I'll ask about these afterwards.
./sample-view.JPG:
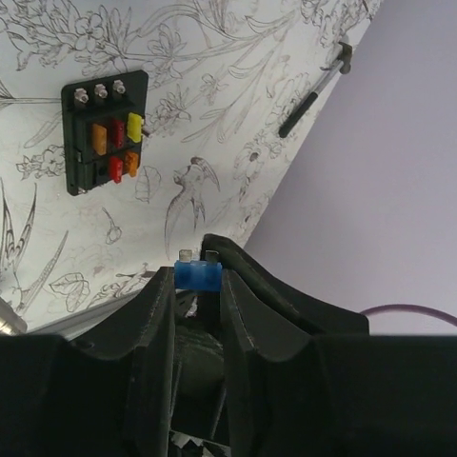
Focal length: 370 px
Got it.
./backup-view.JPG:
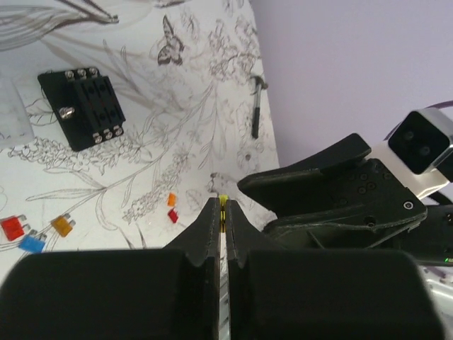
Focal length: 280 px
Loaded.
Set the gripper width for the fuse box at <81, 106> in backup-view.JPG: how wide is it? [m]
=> about 0.068 meters
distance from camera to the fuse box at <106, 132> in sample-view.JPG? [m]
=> about 0.239 meters
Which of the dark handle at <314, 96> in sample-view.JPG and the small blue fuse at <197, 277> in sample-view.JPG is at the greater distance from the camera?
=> the dark handle
